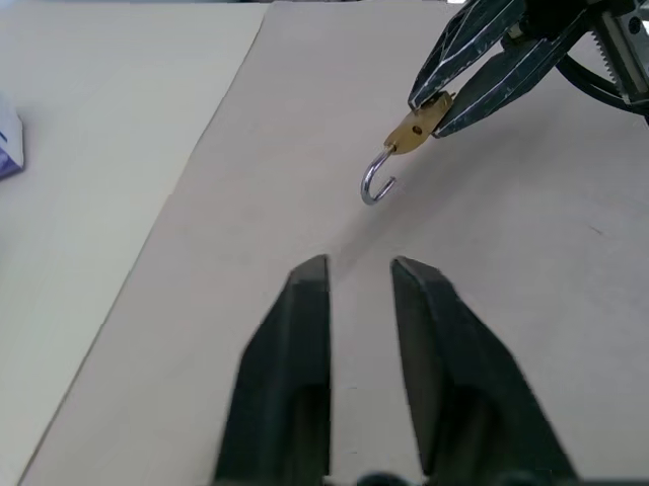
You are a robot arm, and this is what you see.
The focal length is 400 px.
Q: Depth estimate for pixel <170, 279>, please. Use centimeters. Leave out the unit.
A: 26.4
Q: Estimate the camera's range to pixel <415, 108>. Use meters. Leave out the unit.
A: 0.154
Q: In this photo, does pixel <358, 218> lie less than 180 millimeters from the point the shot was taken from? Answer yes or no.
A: no
